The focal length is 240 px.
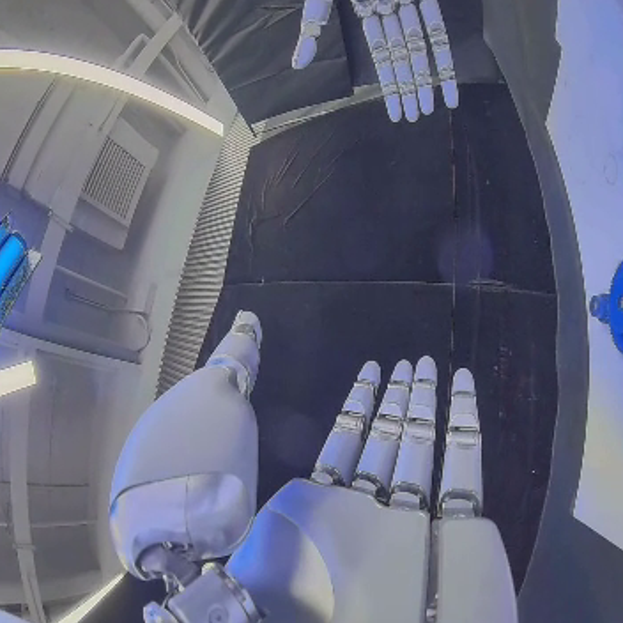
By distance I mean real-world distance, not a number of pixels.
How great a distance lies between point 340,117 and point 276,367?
1.033 meters

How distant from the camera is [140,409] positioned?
3.950ft

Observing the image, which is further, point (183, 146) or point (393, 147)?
point (183, 146)

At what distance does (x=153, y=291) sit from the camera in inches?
54.97

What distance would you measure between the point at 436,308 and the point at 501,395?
0.976 feet

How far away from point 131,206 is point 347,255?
5.472 feet

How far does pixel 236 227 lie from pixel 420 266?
0.921 metres

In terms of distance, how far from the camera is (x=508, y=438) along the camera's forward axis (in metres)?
0.524

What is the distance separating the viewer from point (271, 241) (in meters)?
1.066

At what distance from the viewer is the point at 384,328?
0.751 m

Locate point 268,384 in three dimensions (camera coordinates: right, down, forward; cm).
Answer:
(-16.4, 22.1, 87.9)

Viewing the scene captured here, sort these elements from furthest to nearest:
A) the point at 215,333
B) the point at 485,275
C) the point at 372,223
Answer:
the point at 215,333 → the point at 372,223 → the point at 485,275

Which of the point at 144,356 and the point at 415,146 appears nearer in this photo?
the point at 415,146

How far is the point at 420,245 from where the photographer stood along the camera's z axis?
30.16 inches

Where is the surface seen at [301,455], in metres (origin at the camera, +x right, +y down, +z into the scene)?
(-0.031, 0.387, 0.745)

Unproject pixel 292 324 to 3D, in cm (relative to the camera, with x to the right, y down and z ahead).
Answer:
(-6.9, 3.9, 89.9)

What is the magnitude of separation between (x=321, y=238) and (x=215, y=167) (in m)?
1.135

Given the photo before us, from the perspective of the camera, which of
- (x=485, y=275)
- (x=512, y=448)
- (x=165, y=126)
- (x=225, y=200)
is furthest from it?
(x=165, y=126)

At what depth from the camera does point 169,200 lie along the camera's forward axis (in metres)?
1.628

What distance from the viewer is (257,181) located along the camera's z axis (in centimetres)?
125.4

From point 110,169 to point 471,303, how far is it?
87.07 inches

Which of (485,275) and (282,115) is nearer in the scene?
(485,275)

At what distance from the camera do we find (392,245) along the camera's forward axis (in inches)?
31.94
